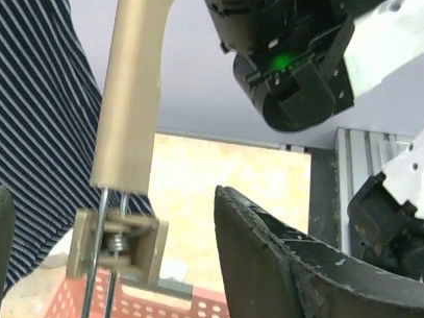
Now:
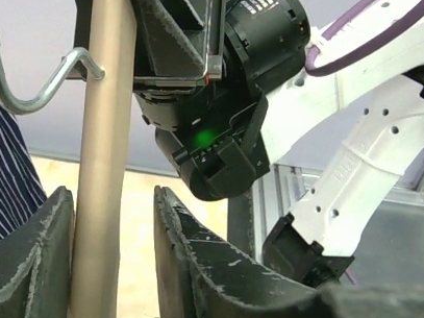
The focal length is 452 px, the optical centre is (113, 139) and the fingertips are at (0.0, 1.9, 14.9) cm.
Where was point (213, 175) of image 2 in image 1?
[286, 99]
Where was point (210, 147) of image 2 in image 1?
[285, 69]
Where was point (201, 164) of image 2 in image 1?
[275, 87]
